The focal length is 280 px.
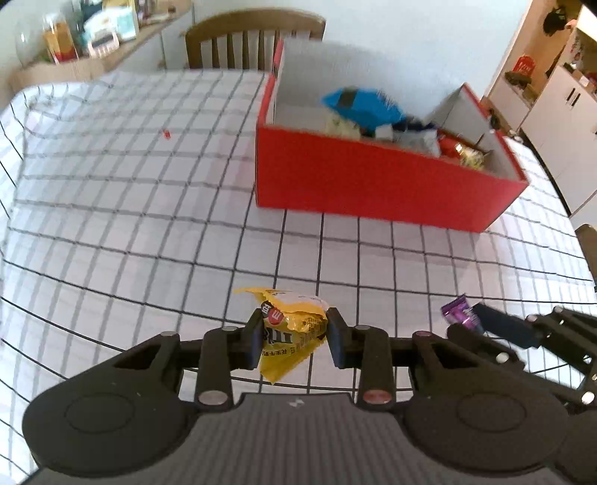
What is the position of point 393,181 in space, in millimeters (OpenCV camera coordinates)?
(85, -60, 229)

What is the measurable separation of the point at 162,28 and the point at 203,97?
0.50 metres

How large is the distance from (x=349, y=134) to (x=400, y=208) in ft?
0.30

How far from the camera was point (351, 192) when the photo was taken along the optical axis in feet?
0.83

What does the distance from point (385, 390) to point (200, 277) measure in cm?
21.1

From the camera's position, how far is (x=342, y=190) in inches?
9.85

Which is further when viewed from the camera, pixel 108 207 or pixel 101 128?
pixel 101 128

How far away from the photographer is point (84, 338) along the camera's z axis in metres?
0.20

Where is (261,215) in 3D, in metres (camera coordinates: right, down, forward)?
(-0.036, -0.034, 0.280)

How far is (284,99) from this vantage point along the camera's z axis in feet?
1.21

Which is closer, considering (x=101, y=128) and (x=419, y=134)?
(x=419, y=134)

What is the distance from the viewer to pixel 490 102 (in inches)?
81.15

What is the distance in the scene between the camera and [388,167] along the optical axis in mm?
214

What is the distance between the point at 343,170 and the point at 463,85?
28.8 cm

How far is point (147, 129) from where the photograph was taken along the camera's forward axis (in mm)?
333

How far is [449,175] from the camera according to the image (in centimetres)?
21.2

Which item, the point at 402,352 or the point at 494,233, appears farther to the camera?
the point at 494,233

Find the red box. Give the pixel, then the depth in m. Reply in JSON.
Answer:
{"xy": [373, 187], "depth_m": 0.241}
